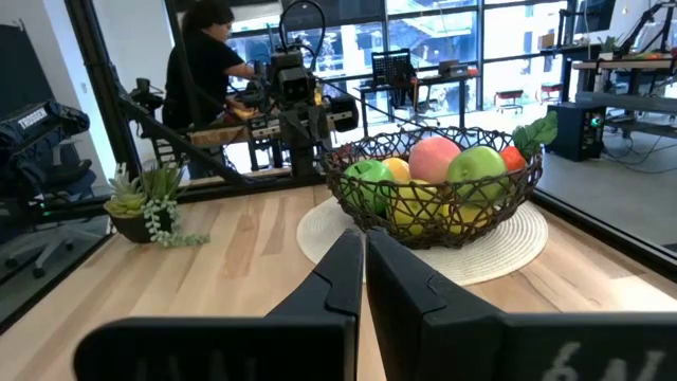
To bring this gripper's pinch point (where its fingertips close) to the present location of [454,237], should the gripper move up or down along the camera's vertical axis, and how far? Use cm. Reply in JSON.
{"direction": "down", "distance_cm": 3.9}

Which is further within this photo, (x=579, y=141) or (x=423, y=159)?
(x=579, y=141)

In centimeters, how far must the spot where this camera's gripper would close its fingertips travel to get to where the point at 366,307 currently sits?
27.9

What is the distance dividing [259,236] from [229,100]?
136.3 centimetres

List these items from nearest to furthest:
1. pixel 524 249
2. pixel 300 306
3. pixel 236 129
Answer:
pixel 300 306, pixel 524 249, pixel 236 129

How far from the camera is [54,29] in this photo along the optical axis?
2.621 metres

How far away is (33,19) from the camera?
2.583 metres

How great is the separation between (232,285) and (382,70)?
3692 mm

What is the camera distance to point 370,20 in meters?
3.832

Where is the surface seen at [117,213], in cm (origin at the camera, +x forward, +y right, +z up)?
(55.1, -35.4, -3.6)

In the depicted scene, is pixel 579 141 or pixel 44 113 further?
pixel 579 141

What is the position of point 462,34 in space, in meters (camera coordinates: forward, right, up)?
(3.977, 1.453, 1.816)

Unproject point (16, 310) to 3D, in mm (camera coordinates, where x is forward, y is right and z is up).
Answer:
(435, -409, -152)

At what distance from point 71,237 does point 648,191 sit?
164.51 inches

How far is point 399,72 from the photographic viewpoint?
376.8 centimetres

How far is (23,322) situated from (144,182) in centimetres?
24.2

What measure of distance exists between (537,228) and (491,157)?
0.476 ft

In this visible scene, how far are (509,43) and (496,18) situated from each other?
32.2 centimetres

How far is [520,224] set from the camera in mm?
480

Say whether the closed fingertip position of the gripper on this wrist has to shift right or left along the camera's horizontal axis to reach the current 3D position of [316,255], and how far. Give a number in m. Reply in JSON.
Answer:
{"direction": "left", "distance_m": 0.039}

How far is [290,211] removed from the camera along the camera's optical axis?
636mm

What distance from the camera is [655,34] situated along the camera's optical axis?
2.697m

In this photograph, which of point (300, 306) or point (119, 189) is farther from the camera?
point (119, 189)

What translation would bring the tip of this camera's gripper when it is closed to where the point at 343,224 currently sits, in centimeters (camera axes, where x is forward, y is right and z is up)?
(43.7, -0.2, -3.5)

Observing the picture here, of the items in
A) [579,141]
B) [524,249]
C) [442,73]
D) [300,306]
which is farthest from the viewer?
[442,73]

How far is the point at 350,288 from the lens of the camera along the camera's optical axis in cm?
6.9

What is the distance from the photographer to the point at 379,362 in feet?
0.984
